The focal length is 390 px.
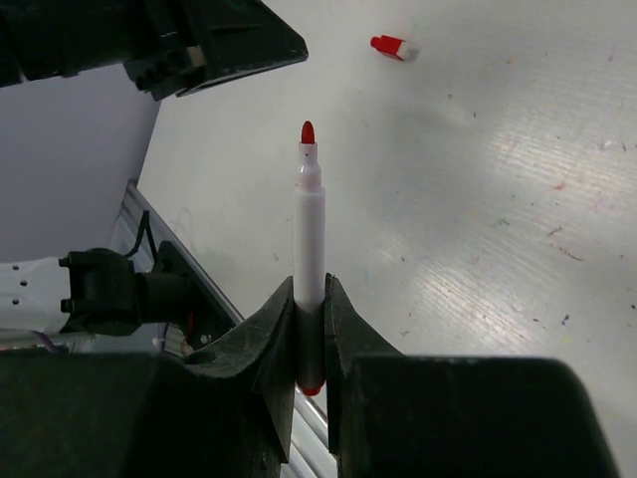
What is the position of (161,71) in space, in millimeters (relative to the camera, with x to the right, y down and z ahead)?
(-88, -89, 208)

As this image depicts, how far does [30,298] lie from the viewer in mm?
359

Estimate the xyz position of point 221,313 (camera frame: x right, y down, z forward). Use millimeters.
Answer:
(-122, 88, 454)

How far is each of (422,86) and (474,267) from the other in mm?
147

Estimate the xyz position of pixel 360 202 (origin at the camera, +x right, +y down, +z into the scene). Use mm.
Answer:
(30, -29, 338)

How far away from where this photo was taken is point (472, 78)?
27.9 cm

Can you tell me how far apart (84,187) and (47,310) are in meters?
0.354

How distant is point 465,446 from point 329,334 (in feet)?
0.202

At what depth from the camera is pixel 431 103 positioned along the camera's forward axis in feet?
0.983

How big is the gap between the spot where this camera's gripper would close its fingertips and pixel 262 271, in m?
0.281

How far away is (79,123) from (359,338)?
678 mm

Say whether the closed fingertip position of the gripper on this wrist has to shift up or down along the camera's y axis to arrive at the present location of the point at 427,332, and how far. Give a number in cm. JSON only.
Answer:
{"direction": "down", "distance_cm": 5.1}

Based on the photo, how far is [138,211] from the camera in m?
0.650

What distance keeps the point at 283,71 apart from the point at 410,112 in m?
0.181

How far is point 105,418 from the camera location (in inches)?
1.22

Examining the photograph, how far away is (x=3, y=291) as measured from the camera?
0.349 m

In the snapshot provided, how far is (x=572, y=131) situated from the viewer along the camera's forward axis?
23.3 centimetres

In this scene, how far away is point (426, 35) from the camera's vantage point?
30.8cm

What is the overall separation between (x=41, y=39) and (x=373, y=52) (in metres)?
0.252

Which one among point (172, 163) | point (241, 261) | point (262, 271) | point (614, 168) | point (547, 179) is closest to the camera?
point (614, 168)

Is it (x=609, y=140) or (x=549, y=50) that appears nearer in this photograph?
(x=609, y=140)

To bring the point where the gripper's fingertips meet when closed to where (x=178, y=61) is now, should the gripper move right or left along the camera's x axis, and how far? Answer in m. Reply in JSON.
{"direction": "left", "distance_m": 0.068}

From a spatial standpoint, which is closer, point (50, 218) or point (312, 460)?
point (312, 460)

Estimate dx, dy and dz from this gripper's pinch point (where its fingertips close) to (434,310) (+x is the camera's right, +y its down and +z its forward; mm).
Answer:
(84, 35, 135)

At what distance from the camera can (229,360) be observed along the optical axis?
0.234 feet

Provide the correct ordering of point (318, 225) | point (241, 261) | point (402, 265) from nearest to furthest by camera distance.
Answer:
point (318, 225) → point (402, 265) → point (241, 261)

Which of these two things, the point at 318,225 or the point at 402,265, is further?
the point at 402,265
